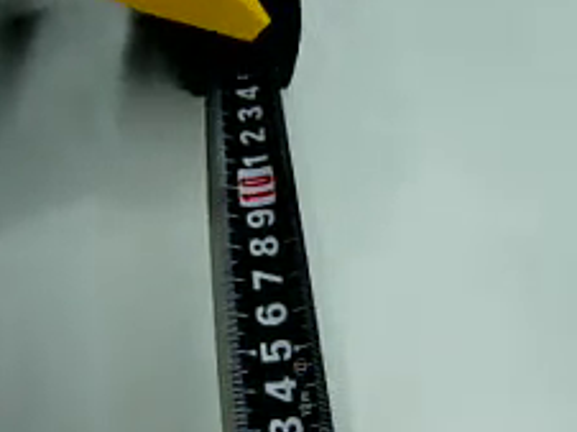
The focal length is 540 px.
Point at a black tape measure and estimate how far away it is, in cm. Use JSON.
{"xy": [279, 415], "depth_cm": 11.5}
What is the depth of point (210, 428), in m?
0.138
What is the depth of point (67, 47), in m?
0.210
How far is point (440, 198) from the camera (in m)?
0.171
